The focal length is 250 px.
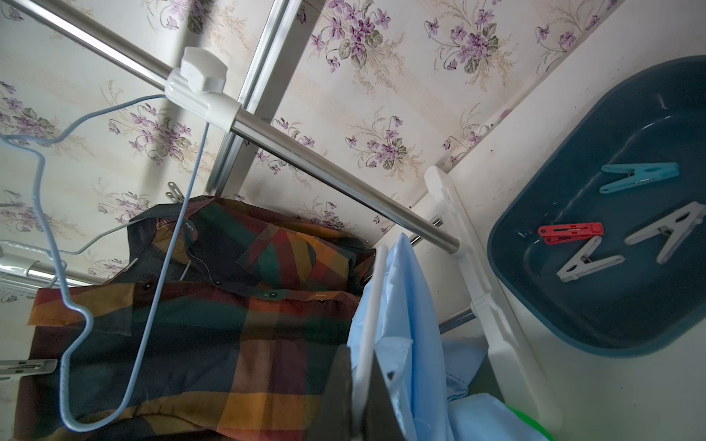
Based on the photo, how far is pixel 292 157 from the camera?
9.50 inches

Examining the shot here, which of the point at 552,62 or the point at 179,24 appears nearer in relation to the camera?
the point at 179,24

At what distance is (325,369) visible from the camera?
0.37m

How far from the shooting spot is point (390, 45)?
0.41 metres

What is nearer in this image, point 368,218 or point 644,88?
point 644,88

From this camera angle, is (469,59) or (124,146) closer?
(469,59)

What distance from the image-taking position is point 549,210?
308 millimetres

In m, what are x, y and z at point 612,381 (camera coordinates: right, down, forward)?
(0.236, 0.140, 0.227)

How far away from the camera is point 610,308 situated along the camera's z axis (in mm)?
243

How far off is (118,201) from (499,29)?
82.0 cm

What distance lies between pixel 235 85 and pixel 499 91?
0.48 meters

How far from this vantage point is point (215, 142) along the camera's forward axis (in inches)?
19.41

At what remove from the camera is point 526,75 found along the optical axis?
1.463ft

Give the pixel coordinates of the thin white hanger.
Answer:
(375, 286)

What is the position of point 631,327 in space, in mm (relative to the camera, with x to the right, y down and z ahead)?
(254, 94, 227)

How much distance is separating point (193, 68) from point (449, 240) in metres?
0.32

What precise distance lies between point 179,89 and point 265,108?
0.936ft

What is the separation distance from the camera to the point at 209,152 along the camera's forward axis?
503 mm
